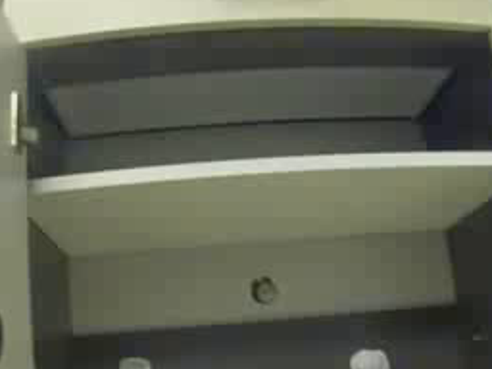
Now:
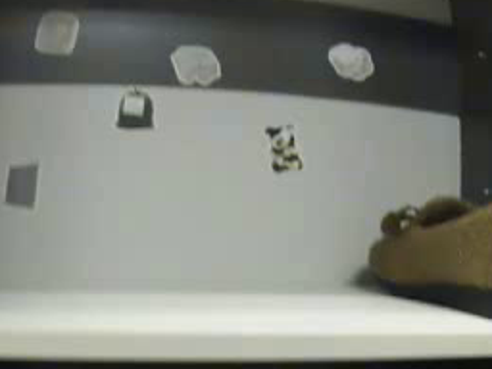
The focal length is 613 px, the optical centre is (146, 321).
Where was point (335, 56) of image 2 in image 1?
[356, 363]
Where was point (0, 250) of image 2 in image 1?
out of view
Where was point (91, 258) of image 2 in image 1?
out of view
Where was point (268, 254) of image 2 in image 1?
out of view
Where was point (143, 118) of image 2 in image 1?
out of view
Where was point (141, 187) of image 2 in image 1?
out of view
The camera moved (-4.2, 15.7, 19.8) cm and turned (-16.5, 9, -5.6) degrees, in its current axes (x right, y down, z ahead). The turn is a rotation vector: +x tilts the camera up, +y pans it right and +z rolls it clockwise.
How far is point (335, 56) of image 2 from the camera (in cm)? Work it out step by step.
Match in image 1: (356, 363)
Lens distortion: too large to triangulate
Estimated depth ≈ 52.8 cm
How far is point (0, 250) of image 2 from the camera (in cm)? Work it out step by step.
Match in image 1: out of view, so can't triangulate
Estimated depth ≈ 54.9 cm
